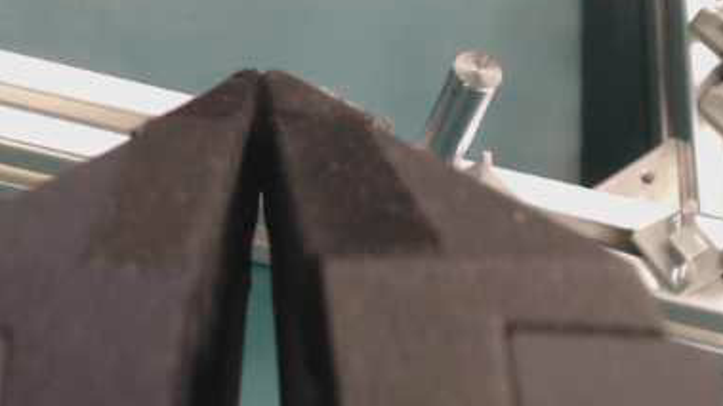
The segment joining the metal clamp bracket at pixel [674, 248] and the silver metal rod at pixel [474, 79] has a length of 8 centimetres.
